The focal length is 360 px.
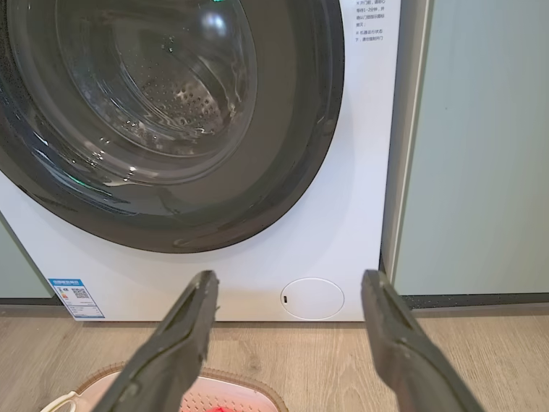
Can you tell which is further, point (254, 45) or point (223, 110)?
point (223, 110)

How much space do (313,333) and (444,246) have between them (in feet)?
0.949

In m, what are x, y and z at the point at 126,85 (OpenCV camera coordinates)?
(-0.190, -0.155, 0.468)

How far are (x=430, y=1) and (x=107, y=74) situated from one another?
392 millimetres

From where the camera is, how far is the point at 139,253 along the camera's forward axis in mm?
597

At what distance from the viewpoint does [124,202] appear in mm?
521

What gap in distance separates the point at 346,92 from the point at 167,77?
22.3 cm

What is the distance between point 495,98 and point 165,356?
0.485 m

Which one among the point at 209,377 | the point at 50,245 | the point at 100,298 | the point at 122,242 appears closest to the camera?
the point at 209,377

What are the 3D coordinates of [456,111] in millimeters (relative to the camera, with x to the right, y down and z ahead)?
(226, -118, 438)

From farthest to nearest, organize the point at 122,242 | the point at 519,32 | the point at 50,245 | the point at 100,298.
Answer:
the point at 100,298, the point at 50,245, the point at 122,242, the point at 519,32

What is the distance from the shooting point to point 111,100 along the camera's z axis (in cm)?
48.2

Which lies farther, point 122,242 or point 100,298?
point 100,298

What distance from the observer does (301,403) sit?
0.558 meters

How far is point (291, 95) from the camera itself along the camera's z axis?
40.0cm

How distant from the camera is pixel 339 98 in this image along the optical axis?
39.3 centimetres

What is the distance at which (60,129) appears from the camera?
0.499m

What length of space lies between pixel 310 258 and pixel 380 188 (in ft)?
0.523

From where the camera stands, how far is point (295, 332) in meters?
0.676

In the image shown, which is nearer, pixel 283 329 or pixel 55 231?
pixel 55 231

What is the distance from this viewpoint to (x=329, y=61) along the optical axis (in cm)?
37.1

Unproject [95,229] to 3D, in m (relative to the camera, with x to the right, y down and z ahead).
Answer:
(-0.268, 0.036, 0.538)

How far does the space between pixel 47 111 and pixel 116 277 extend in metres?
0.298
